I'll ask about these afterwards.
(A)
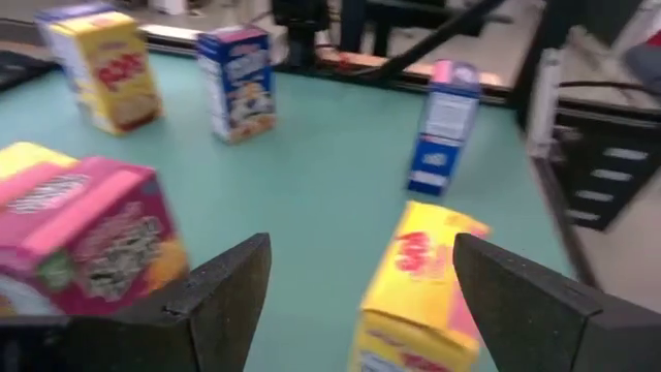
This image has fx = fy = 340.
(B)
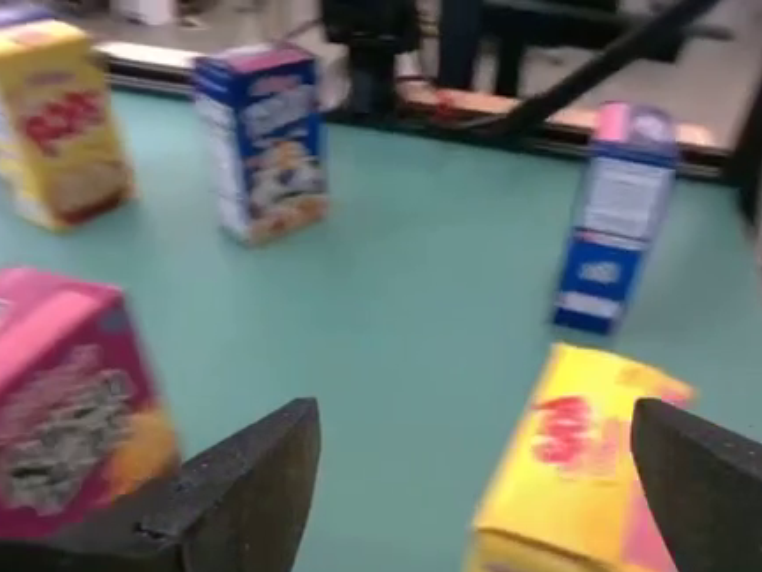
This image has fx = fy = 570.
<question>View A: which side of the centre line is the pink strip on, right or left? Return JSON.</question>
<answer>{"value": "left"}</answer>
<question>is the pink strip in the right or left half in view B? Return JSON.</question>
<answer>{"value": "left"}</answer>
